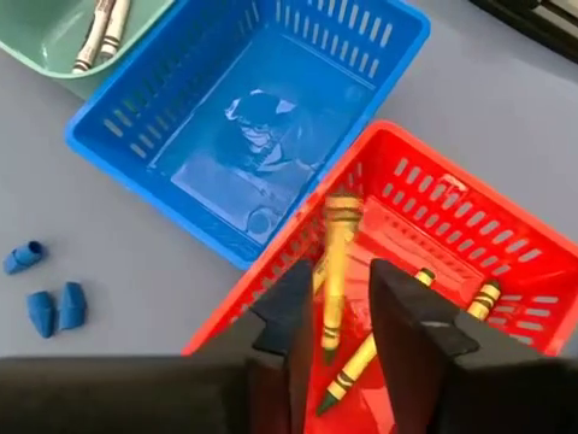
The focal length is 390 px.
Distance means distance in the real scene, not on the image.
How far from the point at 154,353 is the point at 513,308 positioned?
0.184m

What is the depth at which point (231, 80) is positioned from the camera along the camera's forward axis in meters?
0.246

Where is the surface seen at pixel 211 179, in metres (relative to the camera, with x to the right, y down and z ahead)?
(-0.045, -0.022, 0.232)

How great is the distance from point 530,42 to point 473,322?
0.255 meters

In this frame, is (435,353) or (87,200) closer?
(435,353)

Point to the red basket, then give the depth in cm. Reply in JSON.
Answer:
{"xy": [499, 242], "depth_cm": 18.0}

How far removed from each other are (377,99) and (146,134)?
0.128 metres

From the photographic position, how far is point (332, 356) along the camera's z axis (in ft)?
0.655

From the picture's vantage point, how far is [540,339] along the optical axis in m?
0.154

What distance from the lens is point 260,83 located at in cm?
24.5

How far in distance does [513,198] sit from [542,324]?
9.0 centimetres

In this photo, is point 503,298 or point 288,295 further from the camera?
point 503,298

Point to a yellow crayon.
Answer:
[336, 271]

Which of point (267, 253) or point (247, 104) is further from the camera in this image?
point (247, 104)

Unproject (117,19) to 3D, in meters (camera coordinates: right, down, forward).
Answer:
(-0.109, -0.125, 0.251)

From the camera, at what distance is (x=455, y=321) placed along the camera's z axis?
0.068m

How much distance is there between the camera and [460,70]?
9.64 inches

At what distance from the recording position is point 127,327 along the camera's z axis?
0.706 feet

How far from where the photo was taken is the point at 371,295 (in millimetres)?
101
